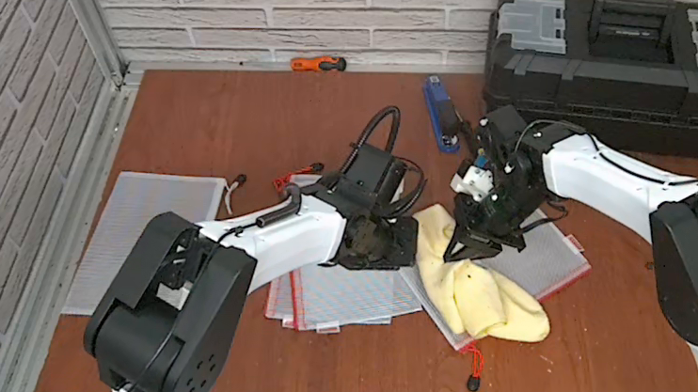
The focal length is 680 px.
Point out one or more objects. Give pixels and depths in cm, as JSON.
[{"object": "blue tool", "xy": [449, 120], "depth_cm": 108.1}, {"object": "orange black utility knife", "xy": [299, 61], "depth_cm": 124.3}]
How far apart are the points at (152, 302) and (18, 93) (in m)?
0.602
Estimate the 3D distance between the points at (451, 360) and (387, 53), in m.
0.572
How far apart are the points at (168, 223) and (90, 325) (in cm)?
9.4
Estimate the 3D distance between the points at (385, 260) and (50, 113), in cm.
59.2
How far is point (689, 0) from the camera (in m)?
1.154
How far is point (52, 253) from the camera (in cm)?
104.5
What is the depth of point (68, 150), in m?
1.116
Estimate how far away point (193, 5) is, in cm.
116.7
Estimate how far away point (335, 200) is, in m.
0.725
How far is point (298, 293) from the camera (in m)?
0.951
